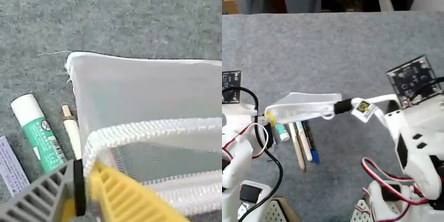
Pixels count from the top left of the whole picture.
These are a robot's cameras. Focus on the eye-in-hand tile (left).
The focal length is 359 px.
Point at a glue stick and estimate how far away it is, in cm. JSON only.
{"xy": [40, 136], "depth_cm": 27.4}
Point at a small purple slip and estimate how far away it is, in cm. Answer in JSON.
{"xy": [8, 166], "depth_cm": 26.5}
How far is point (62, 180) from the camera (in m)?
0.114
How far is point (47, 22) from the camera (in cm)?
32.3
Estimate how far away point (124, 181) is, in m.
0.112
